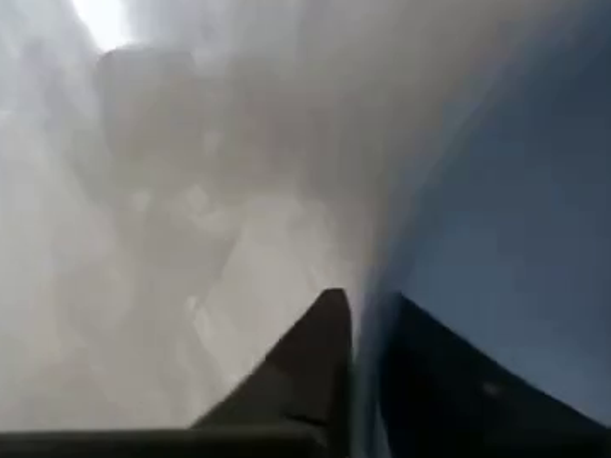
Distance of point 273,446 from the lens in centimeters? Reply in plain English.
Around 3.5 centimetres.
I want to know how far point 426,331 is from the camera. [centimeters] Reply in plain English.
Its depth is about 8.5 centimetres.
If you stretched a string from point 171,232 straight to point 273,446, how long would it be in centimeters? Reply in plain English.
I get 10.5 centimetres.
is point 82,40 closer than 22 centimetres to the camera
yep
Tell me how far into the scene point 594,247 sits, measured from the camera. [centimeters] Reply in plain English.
Its depth is about 12.7 centimetres.
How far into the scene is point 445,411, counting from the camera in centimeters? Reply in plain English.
Around 6.4 centimetres.
